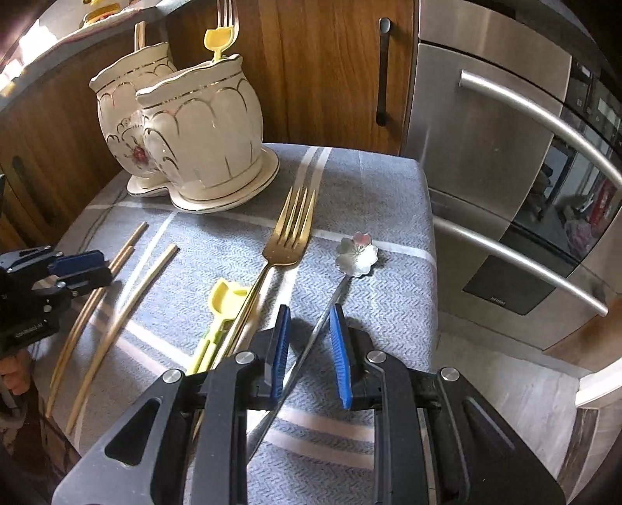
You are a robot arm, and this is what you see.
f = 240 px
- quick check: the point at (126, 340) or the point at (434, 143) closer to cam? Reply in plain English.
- Of the point at (126, 340) and the point at (434, 143), the one in front from the camera's view is the point at (126, 340).
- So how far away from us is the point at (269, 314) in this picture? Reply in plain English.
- Relative to the camera, the point at (269, 314) sits at a depth of 5.1 inches.
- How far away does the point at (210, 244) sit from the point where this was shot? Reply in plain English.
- The point at (210, 244) is at a depth of 6.6 inches.
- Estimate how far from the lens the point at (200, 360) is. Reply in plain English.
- The point at (200, 360) is at a depth of 4.4 inches.
